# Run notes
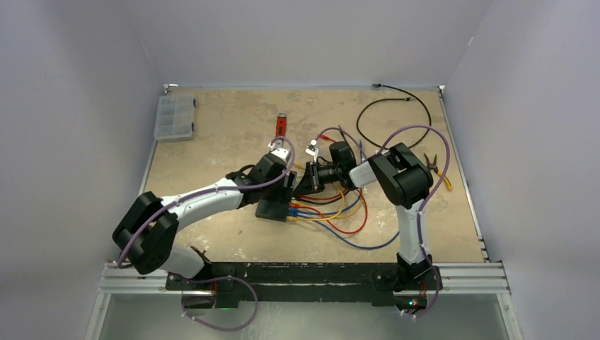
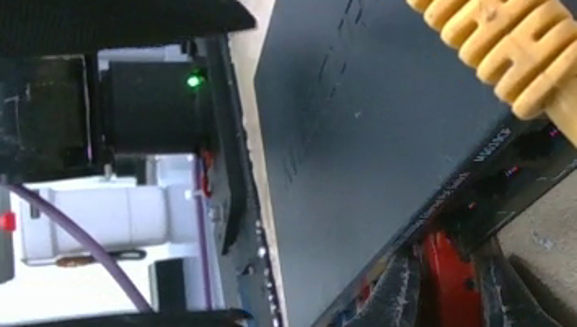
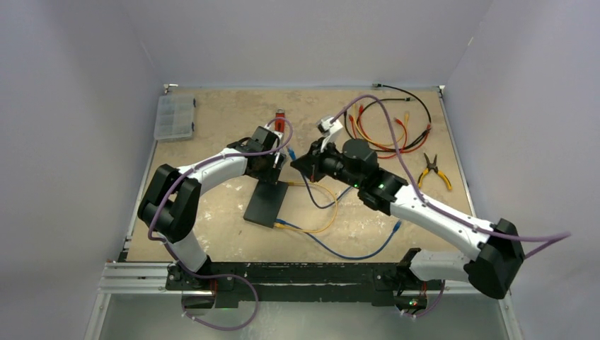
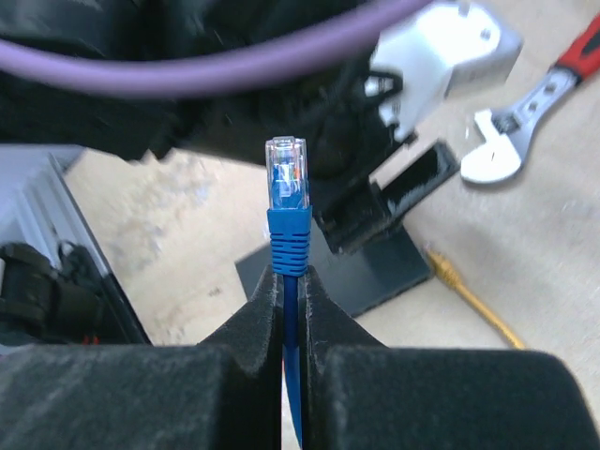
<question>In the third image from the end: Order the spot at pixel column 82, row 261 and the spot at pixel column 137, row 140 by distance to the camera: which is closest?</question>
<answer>The spot at pixel column 137, row 140.</answer>
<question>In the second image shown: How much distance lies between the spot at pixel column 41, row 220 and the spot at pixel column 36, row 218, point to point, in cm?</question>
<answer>Roughly 0.5 cm.</answer>
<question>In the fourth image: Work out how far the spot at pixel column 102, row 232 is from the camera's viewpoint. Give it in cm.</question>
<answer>Roughly 53.3 cm.</answer>
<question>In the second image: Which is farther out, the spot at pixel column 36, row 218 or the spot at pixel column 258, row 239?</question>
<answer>The spot at pixel column 36, row 218.</answer>
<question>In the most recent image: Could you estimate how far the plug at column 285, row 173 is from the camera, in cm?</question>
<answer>Roughly 12.5 cm.</answer>
